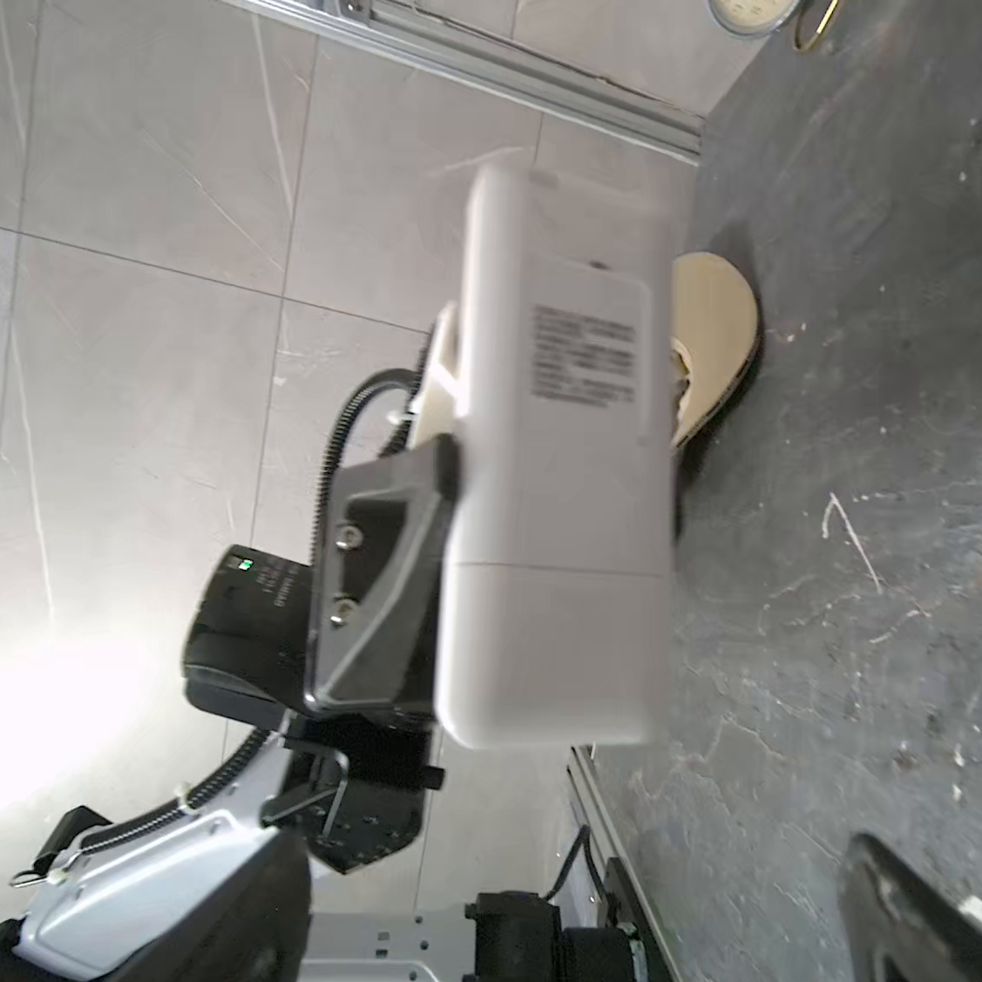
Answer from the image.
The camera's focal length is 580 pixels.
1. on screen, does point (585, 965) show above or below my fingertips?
below
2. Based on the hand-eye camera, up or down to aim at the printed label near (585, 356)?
up
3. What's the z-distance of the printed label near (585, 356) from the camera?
13.7 centimeters
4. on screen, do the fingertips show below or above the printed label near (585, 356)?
below
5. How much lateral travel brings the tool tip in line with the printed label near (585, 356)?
0.4 centimeters to the right
